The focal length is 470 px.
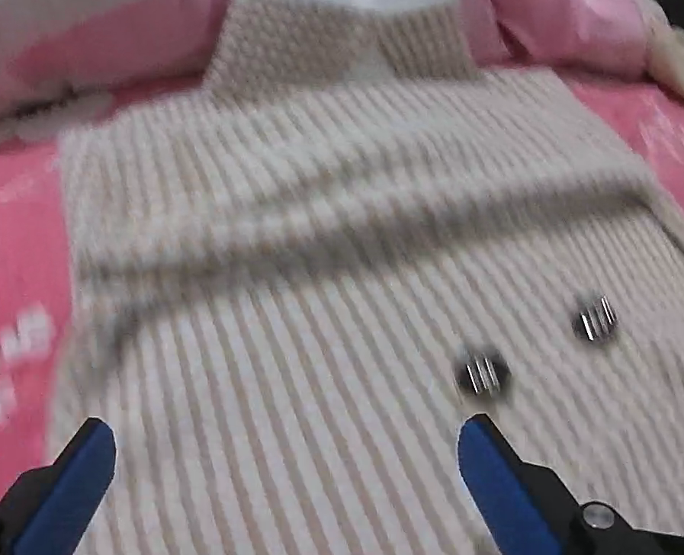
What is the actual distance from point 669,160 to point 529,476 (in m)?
0.45

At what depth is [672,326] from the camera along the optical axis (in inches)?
9.27

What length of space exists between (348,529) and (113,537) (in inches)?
3.66

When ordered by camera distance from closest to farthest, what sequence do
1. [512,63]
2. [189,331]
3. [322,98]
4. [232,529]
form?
[232,529], [189,331], [322,98], [512,63]

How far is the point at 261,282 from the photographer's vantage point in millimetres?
234

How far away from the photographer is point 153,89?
1.334ft

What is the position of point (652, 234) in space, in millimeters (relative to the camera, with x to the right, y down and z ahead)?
(235, -35, 297)

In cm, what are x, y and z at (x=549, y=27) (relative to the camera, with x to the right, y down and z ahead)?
(24.6, -28.7, 44.9)

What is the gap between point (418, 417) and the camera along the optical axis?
0.643 ft

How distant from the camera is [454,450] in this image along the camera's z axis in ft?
0.61

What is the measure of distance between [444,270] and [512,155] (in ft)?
0.34

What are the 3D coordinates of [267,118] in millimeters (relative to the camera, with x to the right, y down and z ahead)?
(-49, -108, 304)

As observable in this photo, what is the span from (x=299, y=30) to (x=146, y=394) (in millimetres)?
289

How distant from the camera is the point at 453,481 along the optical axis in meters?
0.18

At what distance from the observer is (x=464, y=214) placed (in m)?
0.25

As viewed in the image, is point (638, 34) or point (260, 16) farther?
point (638, 34)

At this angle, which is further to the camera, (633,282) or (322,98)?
(322,98)

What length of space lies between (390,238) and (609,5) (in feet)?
1.85

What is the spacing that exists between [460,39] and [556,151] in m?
0.15

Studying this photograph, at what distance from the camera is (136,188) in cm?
24.9

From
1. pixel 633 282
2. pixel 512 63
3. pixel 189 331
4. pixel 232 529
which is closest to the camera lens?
pixel 232 529

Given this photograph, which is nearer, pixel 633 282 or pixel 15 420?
pixel 15 420

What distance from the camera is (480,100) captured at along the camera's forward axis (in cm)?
35.6
